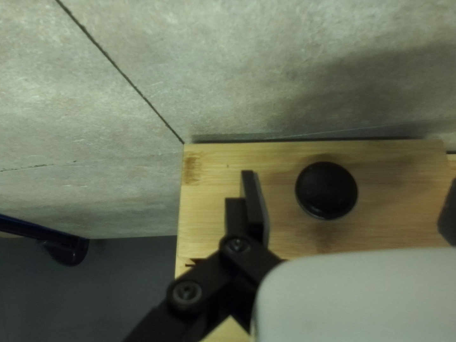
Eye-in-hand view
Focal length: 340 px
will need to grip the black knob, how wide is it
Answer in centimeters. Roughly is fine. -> 3 cm
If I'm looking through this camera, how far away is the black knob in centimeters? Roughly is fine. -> 19 cm
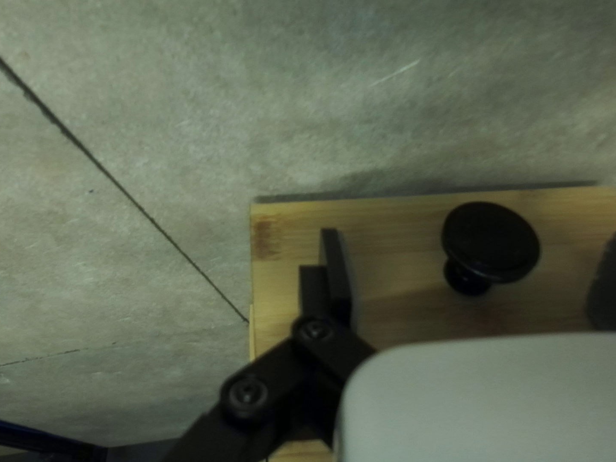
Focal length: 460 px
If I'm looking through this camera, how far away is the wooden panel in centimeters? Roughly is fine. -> 18 cm
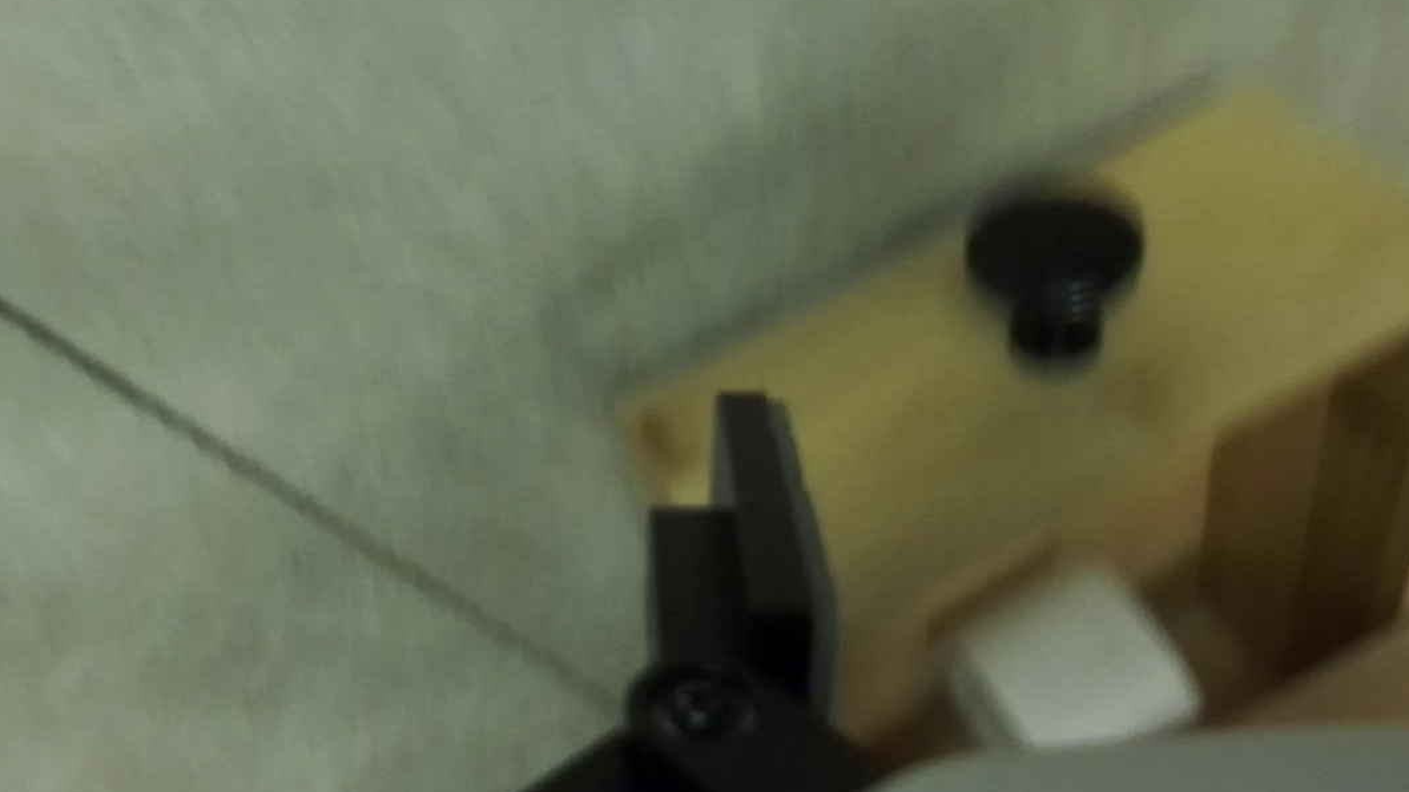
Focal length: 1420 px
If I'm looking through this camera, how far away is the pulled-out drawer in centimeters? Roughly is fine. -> 27 cm
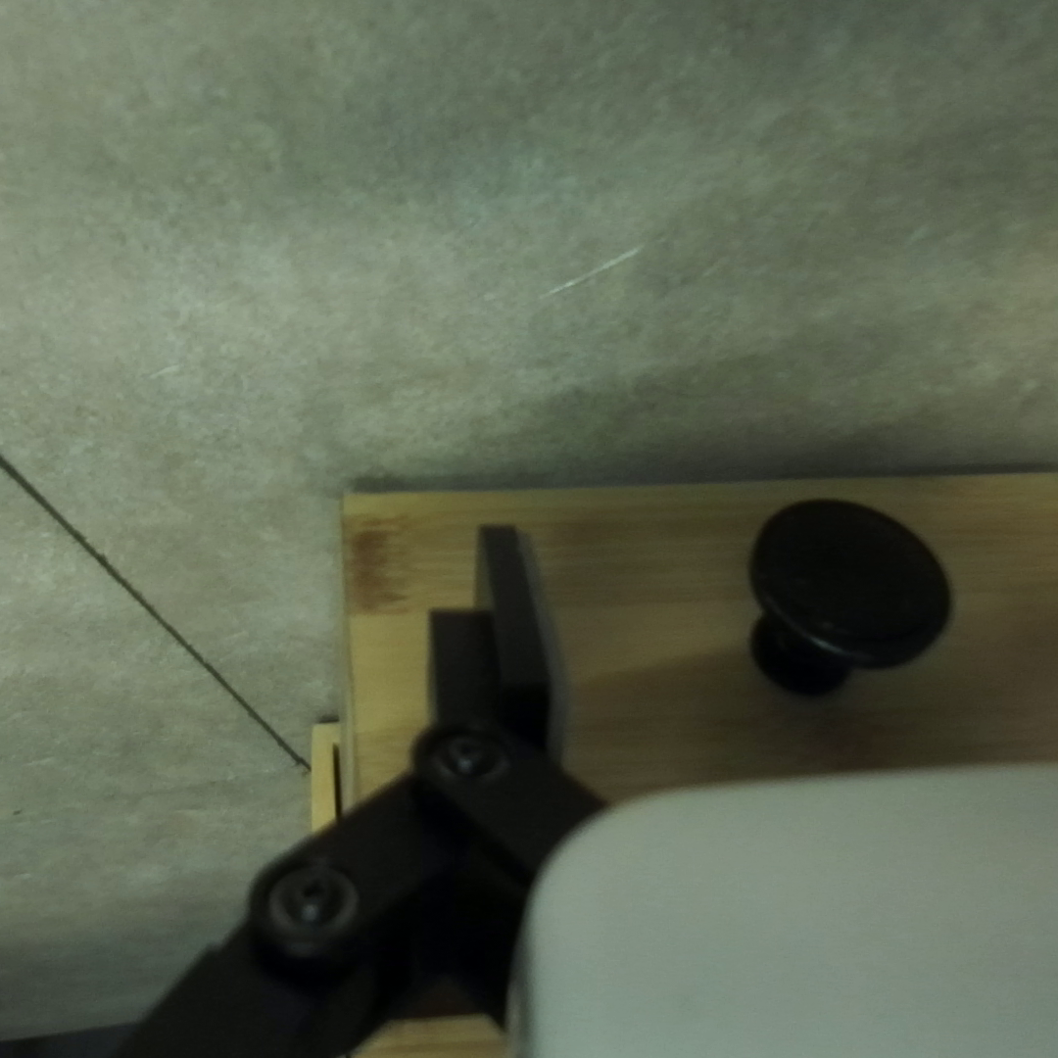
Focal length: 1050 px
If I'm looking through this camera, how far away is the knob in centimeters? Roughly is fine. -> 16 cm
